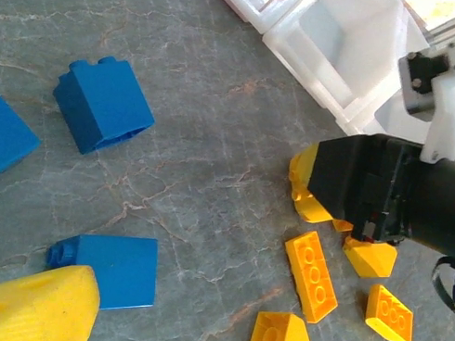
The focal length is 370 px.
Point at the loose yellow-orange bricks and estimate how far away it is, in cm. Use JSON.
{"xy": [310, 275], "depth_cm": 28.7}
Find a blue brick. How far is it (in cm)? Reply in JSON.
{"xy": [107, 271], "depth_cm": 16.4}
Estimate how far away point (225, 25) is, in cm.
31.6
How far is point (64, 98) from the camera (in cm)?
19.2
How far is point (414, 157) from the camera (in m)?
0.217
